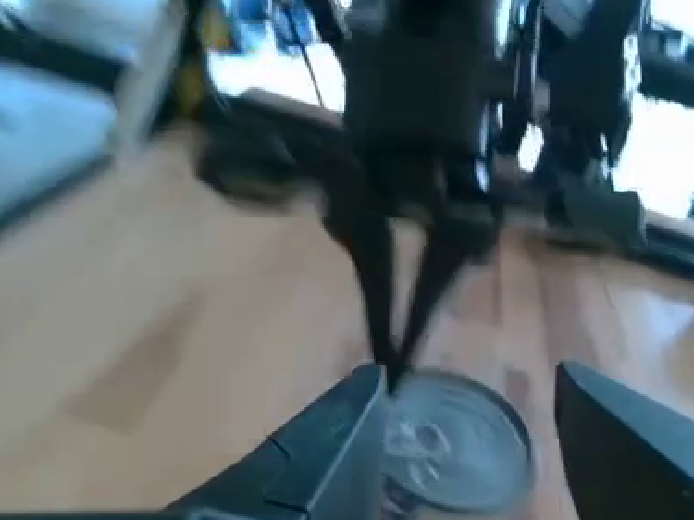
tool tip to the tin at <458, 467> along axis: 129 millimeters
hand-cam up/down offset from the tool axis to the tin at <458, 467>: 115 millimeters down
